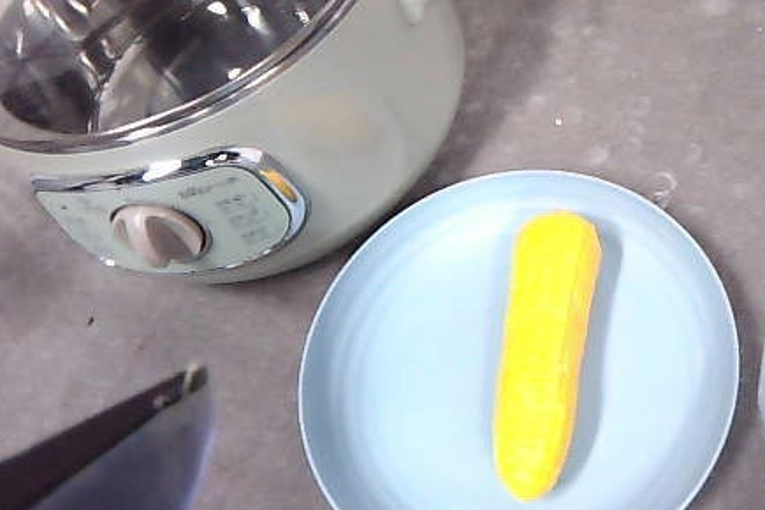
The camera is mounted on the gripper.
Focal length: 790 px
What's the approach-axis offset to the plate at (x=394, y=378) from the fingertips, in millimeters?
Something like 216 mm.
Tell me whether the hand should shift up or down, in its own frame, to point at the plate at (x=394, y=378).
The gripper should go down.
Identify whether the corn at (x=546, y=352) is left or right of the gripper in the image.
The corn at (x=546, y=352)? right.
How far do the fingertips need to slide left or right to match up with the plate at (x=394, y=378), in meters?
My estimate is 0.047 m left.
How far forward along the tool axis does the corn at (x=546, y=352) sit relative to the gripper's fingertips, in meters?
It's 0.184 m.
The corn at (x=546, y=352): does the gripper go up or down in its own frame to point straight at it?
Go down.
